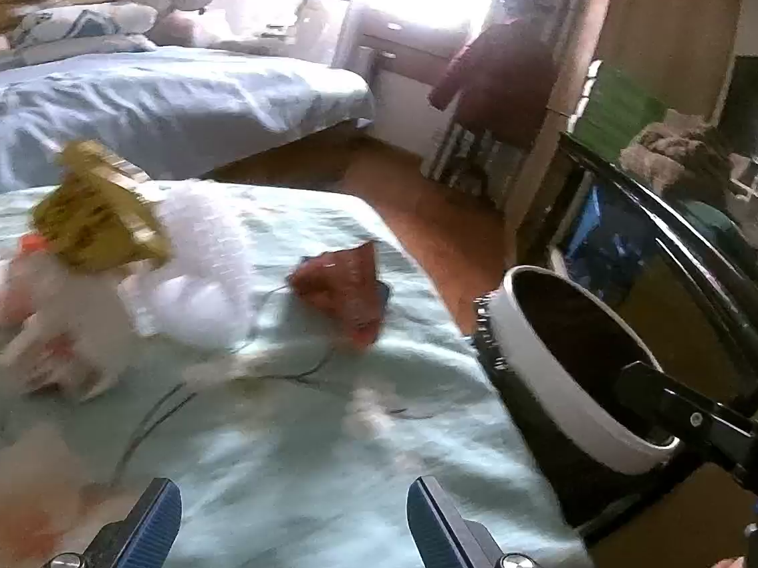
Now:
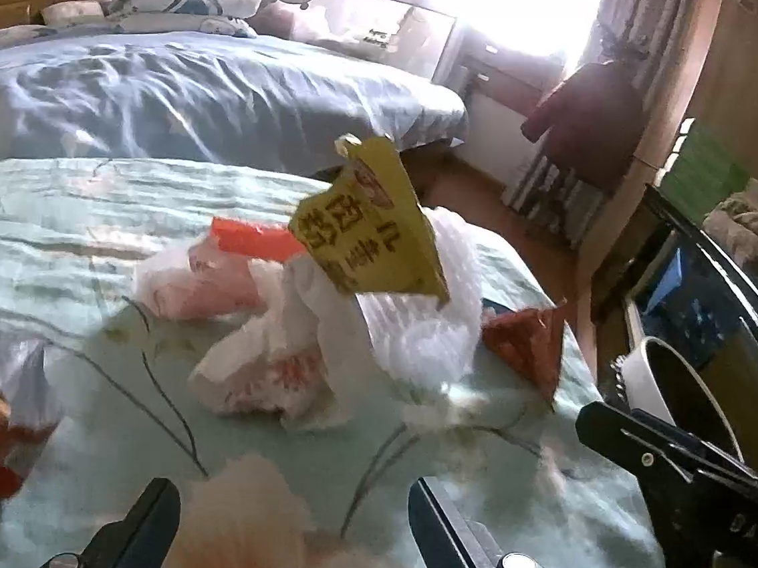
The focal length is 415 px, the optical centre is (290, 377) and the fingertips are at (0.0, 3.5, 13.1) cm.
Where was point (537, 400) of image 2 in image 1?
[349, 344]
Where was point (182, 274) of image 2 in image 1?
[0, 288]
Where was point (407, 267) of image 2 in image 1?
[120, 241]
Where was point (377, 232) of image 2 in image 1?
[88, 218]
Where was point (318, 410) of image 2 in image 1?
[96, 379]
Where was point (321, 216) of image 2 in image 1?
[47, 216]
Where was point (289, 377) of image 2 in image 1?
[59, 354]
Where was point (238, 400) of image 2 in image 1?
[28, 380]
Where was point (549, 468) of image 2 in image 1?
[368, 409]
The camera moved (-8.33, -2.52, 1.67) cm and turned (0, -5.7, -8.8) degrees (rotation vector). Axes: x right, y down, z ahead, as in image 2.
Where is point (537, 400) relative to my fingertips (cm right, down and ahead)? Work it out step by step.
In image 1: (349, 344)
Lens distortion: too large to triangulate
Estimated depth ~ 21.4 cm
Right of the camera ~ 14.6 cm
Down from the camera ~ 1.4 cm
From the fingertips = (right, down, depth) - fingertips = (14.6, 1.4, 21.4) - (0.0, 3.5, 13.1) = (14.6, -2.1, 8.3) cm
If I closed now, would that point be between the fingertips? no
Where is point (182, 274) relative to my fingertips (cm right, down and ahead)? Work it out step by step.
In image 1: (0, 288)
Lens distortion: too large to triangulate
Estimated depth ~ 17.9 cm
Right of the camera ~ -4.9 cm
Down from the camera ~ -4.7 cm
From the fingertips = (right, down, depth) - fingertips = (-4.9, -4.7, 17.9) - (0.0, 3.5, 13.1) = (-4.9, -8.2, 4.8) cm
If I closed now, would that point be between the fingertips? no
